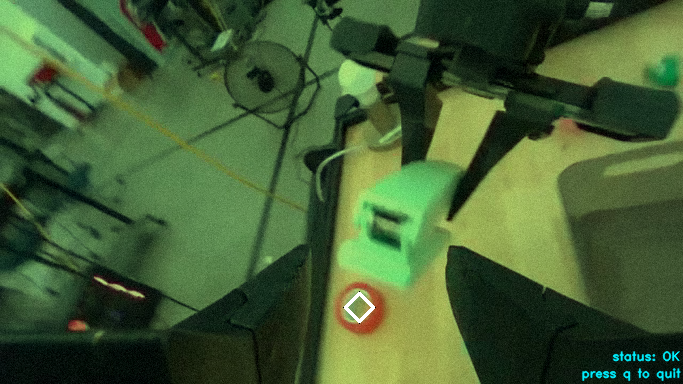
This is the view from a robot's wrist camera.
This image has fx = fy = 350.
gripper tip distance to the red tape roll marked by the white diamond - 35.5 cm
